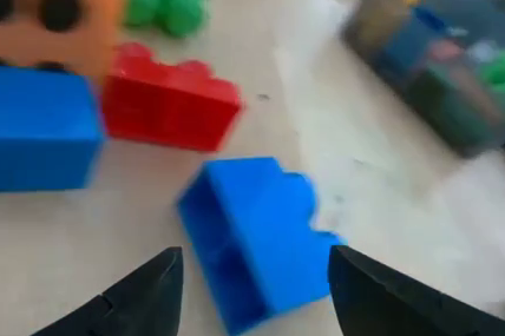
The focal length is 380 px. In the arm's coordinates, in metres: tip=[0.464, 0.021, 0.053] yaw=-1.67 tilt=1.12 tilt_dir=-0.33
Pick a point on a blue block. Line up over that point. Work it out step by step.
Blue block: pixel (257, 246)
Going straight down, the gripper lands at: (189, 322)
Error right in the picture ≈ 0.012 m
Error up in the picture ≈ 0.018 m
Picture right, in the arm's axes = (cos(yaw), sin(yaw)) = (cos(-1.67), sin(-1.67)) = (-0.099, -0.995)
Picture up, in the arm's axes = (-sin(yaw), cos(yaw)) = (0.995, -0.099)
Move = error right × picture right + error up × picture up = 0.012 × (-0.099, -0.995) + 0.018 × (0.995, -0.099) = (0.017, -0.014) m
Goal = tip + move = (0.464, 0.021) + (0.017, -0.014) = (0.481, 0.007) m
Length of the move = √(0.017² + (-0.014)²) = 0.022 m
Lined up before moving (within 0.02 m)? 0.022 ≥ 0.02, so no
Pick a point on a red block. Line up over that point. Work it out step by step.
Red block: pixel (170, 99)
Going straight down, the gripper lands at: (189, 322)
Error right in the picture ≈ -0.027 m
Error up in the picture ≈ 0.082 m
Picture right, in the arm's axes = (cos(yaw), sin(yaw)) = (cos(-1.67), sin(-1.67)) = (-0.099, -0.995)
Picture up, in the arm's axes = (-sin(yaw), cos(yaw)) = (0.995, -0.099)
Move = error right × picture right + error up × picture up = -0.027 × (-0.099, -0.995) + 0.082 × (0.995, -0.099) = (0.084, 0.019) m
Goal = tip + move = (0.464, 0.021) + (0.084, 0.019) = (0.548, 0.040) m
Length of the move = √(0.084² + 0.019²) = 0.086 m
Lined up before moving (within 0.02 m)? 0.086 ≥ 0.02, so no
